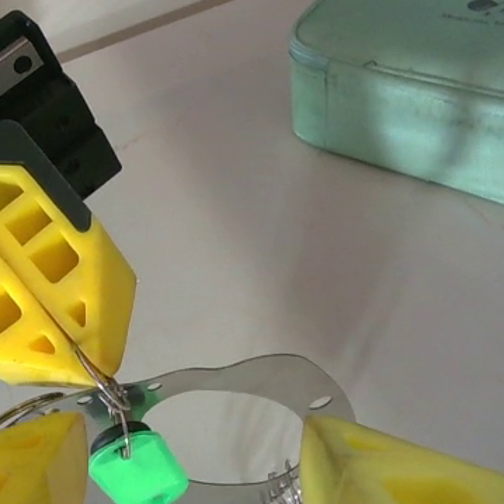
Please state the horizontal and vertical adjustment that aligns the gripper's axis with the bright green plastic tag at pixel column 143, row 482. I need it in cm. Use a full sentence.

To center the bright green plastic tag at pixel column 143, row 482 on the tool axis, the gripper moves 1.3 centimetres to the left and 4.8 centimetres down.

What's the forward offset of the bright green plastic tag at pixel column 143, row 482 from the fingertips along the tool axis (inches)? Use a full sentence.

Only counting the approach direction, the bright green plastic tag at pixel column 143, row 482 is forward of the fingertip plane by 1.2 inches.

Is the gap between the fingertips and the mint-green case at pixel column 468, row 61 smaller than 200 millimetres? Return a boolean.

False

